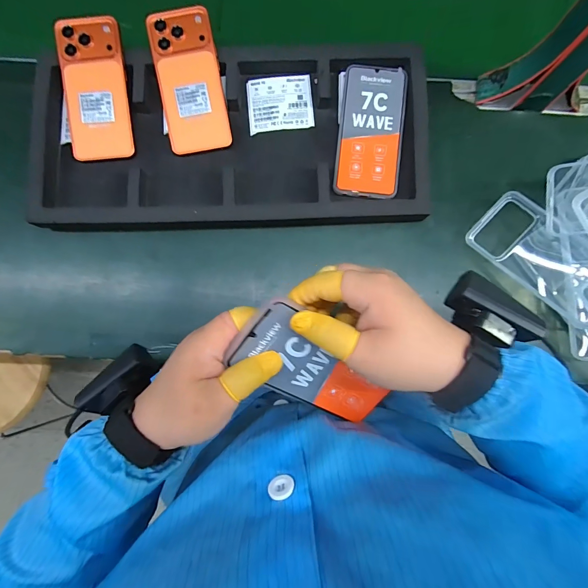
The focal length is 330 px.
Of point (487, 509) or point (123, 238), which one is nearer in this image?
point (487, 509)

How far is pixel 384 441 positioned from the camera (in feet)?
0.90

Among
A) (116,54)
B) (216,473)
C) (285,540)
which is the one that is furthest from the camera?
(116,54)

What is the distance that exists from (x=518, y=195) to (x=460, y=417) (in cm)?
29.9

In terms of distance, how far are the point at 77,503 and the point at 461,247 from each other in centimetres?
46.8

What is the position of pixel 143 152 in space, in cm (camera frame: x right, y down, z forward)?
(-19.2, -18.1, 42.2)

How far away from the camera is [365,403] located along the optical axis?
1.081 feet

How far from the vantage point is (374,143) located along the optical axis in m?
0.41

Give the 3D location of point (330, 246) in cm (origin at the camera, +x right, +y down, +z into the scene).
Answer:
(4.8, -6.1, 43.0)

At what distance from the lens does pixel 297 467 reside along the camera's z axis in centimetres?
26.3

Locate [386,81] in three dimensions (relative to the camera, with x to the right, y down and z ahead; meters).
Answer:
(0.116, -0.268, 0.417)

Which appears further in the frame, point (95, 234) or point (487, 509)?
point (95, 234)

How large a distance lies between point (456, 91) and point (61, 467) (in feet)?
1.98

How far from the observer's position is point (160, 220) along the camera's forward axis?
39.6 centimetres

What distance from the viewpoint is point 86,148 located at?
41.3cm

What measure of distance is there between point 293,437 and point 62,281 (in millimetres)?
345

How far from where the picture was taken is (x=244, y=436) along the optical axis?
0.999ft

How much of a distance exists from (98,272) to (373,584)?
1.372 ft

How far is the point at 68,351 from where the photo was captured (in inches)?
16.31

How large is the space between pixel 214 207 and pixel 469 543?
14.84 inches

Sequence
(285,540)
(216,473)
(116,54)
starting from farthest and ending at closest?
1. (116,54)
2. (216,473)
3. (285,540)

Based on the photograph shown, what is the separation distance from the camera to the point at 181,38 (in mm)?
403

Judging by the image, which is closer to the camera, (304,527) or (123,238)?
(304,527)
